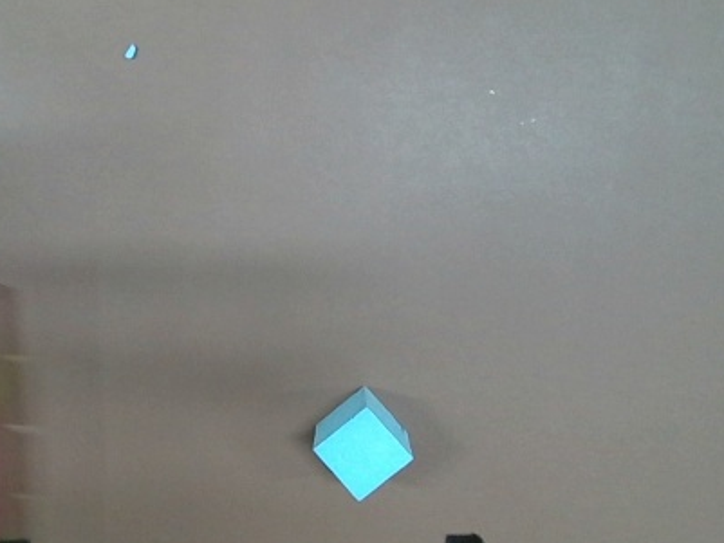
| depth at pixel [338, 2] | 58.3 centimeters |
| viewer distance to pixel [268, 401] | 62.5 centimeters |
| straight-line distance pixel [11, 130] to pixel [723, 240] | 61.6 centimeters |
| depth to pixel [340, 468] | 56.9 centimeters |
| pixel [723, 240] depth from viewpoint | 60.9 centimeters |
